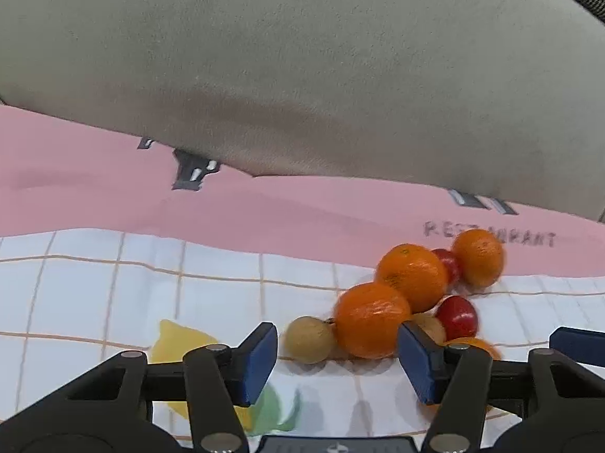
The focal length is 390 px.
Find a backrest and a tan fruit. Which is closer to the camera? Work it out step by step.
Backrest: at (282, 46), depth ≈ 29.2 cm
Tan fruit: at (309, 339), depth ≈ 18.9 cm
Compare the depths: 18.9 < 29.2
Answer: tan fruit
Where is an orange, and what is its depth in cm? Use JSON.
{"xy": [373, 319], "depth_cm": 19.3}
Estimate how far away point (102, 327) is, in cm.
16.8
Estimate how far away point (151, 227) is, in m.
0.218
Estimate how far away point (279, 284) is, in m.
0.230
